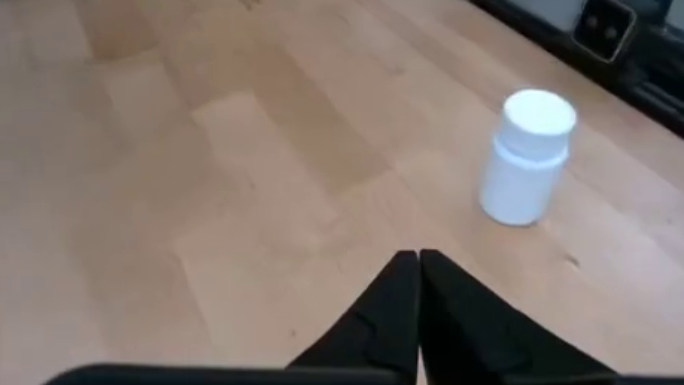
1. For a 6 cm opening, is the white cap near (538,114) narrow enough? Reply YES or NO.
YES
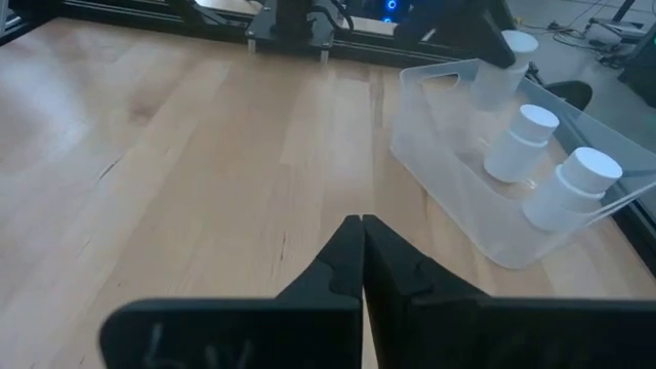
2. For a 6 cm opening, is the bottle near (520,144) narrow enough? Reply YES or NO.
YES
